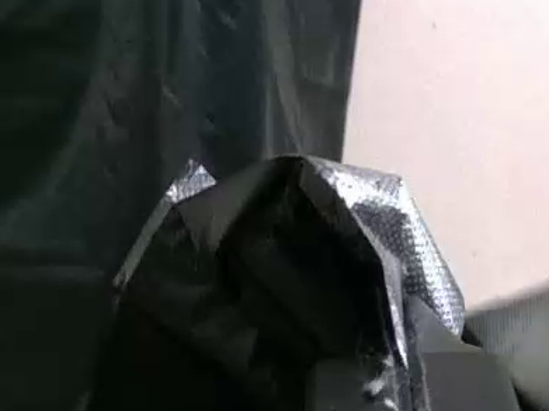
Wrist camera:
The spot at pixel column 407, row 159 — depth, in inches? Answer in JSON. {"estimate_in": 22.6}
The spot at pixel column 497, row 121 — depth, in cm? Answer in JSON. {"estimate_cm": 64.5}
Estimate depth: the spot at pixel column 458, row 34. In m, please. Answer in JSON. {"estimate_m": 0.589}
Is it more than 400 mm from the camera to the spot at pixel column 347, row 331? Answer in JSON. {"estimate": false}
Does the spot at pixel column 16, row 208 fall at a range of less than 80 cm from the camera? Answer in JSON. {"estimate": true}
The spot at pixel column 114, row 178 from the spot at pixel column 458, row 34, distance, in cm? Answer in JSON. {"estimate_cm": 36.4}
